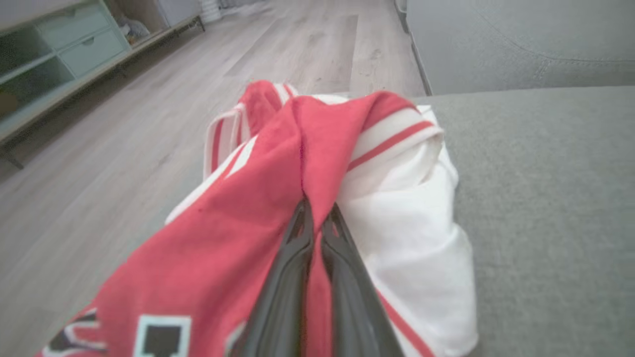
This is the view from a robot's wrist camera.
Please verify whether the lens is less than 50 cm from the surface at x=137, y=189.
A: Yes
B: No
Answer: B
depth from camera for the surface at x=357, y=82
A: 214.0 cm
B: 106.8 cm
C: 53.3 cm
Answer: B
please estimate depth for the surface at x=486, y=295
A: 9.2 cm
B: 19.4 cm
C: 40.5 cm
D: 84.8 cm
Answer: A
Is the surface at x=157, y=156 or is the surface at x=286, y=53 the farther one from the camera?
A: the surface at x=286, y=53
B: the surface at x=157, y=156
Answer: A
Could you estimate how far the surface at x=145, y=188 is from the camera?
A: 45.9 cm
B: 80.9 cm
Answer: B
Give me the range from the camera to the surface at x=88, y=108.
A: 68.3 cm
B: 144.8 cm
Answer: B
